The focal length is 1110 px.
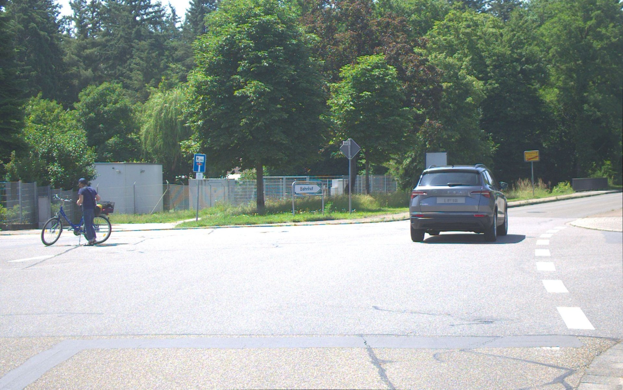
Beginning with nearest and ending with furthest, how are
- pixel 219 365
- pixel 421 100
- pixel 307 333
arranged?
pixel 219 365 → pixel 307 333 → pixel 421 100

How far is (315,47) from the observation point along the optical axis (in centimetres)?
4646

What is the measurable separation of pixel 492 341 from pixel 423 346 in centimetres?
75

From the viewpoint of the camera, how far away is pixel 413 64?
53.7 meters

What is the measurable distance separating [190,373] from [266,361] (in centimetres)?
75

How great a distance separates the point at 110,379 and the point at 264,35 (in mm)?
38460

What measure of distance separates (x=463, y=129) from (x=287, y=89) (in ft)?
84.7

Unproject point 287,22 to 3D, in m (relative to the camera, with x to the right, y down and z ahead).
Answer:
(-0.92, -7.02, 46.80)

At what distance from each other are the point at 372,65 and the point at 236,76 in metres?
7.62

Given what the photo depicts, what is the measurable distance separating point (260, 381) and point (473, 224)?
14422 mm

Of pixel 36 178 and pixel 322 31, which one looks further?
pixel 322 31

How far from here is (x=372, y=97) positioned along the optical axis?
164ft

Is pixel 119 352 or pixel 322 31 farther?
pixel 322 31

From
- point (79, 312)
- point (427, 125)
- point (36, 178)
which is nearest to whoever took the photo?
point (79, 312)

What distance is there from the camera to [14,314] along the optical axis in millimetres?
12281

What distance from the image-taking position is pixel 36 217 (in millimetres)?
37914

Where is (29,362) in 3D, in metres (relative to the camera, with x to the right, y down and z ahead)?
(-2.31, 1.40, 9.16)

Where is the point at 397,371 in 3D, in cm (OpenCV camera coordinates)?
(69, 140, 868)

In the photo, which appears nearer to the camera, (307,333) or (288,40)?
(307,333)

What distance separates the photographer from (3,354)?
31.3 ft

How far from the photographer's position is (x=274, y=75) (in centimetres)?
4540

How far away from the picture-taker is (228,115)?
45.7m

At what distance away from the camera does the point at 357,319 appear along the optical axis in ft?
37.4
